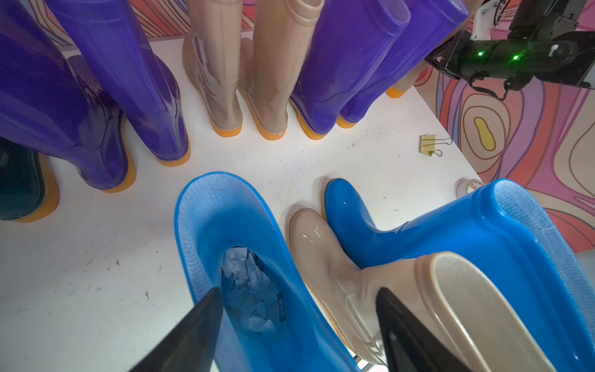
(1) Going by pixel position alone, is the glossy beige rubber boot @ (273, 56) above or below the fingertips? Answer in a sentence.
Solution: In the photo, the glossy beige rubber boot @ (273, 56) is above the fingertips.
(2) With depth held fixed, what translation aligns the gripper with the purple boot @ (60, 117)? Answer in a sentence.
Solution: That's 228 millimetres left and 51 millimetres up.
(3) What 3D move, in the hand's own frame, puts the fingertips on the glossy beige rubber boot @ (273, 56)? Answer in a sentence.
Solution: It's 33 millimetres left, 104 millimetres up and 257 millimetres forward in the gripper's frame.
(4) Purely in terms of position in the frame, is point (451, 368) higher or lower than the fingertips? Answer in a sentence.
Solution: Point (451, 368) is lower in the frame.
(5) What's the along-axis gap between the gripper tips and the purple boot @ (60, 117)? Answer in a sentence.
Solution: It's 143 millimetres.
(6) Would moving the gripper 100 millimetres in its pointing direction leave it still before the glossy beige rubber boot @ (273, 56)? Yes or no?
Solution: Yes.
